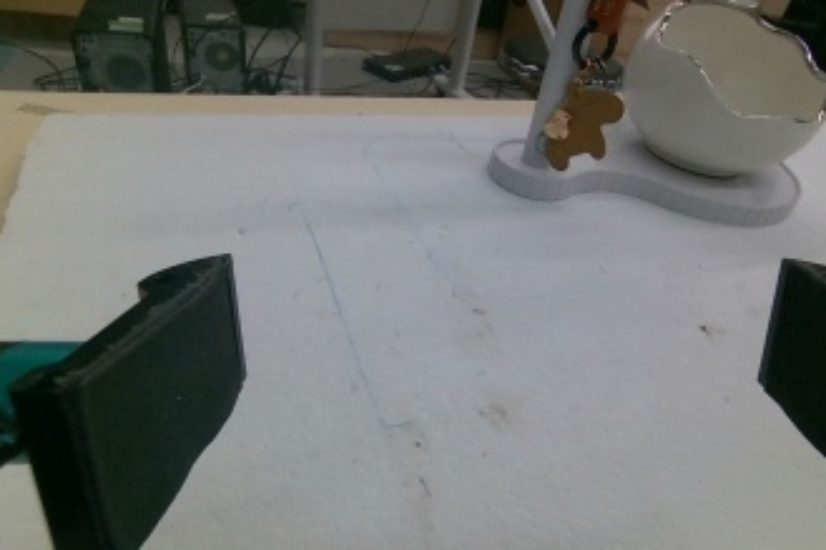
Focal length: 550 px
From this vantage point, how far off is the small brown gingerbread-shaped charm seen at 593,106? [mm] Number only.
316
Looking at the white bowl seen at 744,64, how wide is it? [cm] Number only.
12.4
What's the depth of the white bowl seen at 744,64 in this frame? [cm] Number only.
41.0
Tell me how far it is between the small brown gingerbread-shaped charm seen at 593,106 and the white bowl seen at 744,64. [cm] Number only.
17.8
